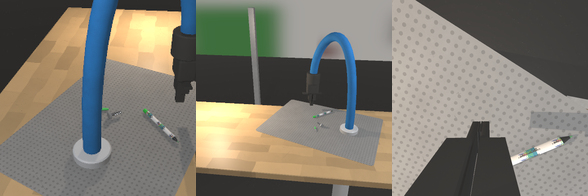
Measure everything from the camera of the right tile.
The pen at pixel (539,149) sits 13.6 centimetres from the camera.
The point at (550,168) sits 15.2 centimetres from the camera.
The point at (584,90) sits 87.1 centimetres from the camera.
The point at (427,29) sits 11.8 centimetres from the camera.
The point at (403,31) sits 11.9 centimetres from the camera.
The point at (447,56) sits 12.4 centimetres from the camera.
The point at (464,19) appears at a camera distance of 78.2 centimetres.
